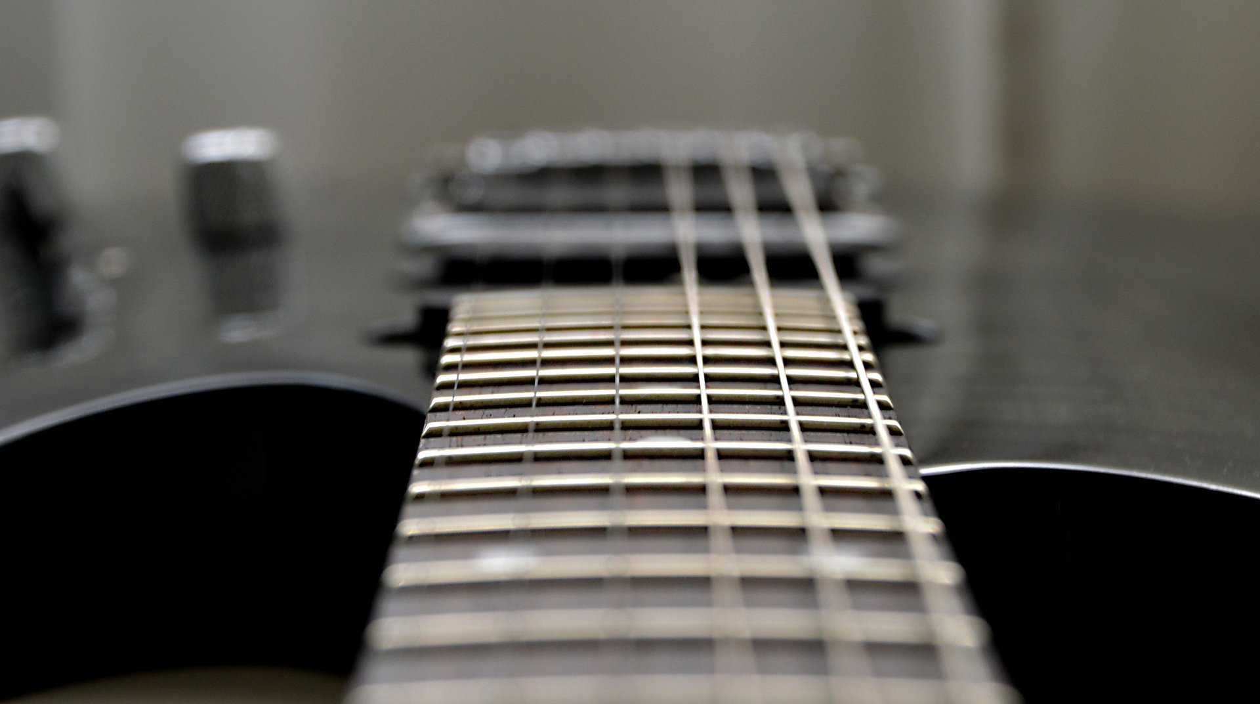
Measured end to end, the fret wire at (664, 627) is approximately 5 centimetres.
As far as I can tell, the fret wire at (664, 627) is 13 centimetres from the camera.
